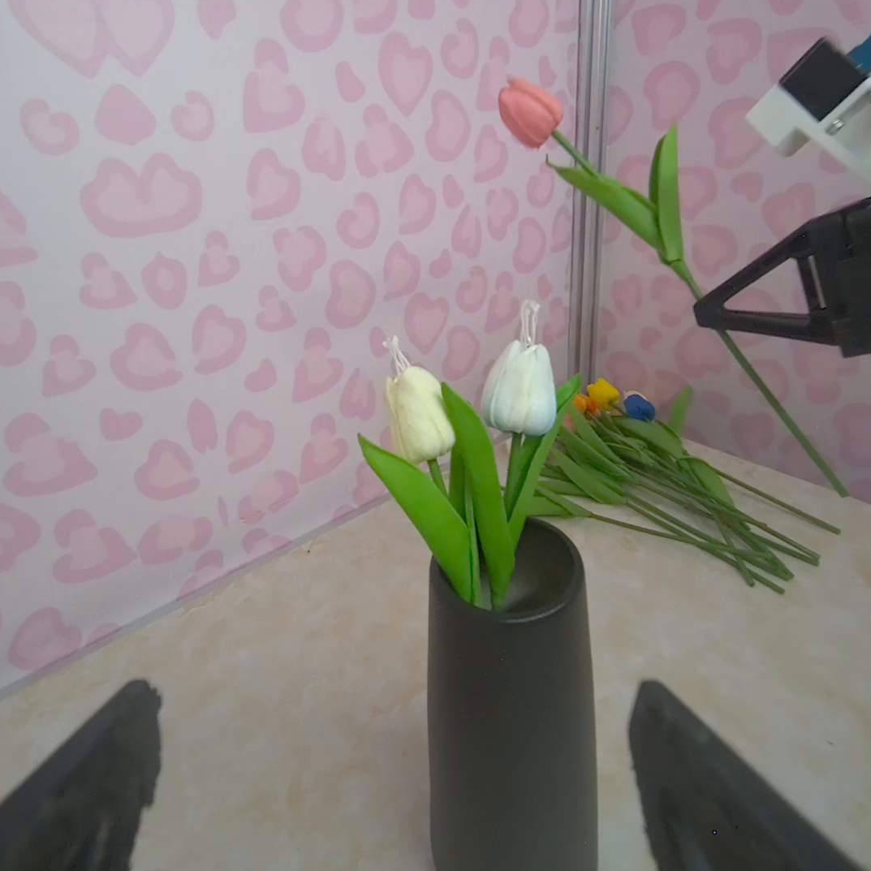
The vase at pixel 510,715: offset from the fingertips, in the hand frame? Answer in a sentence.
Relative to the jaws and in their own frame, the vase at pixel 510,715 is 5.6 cm to the right, 13.5 cm down and 9.4 cm forward.
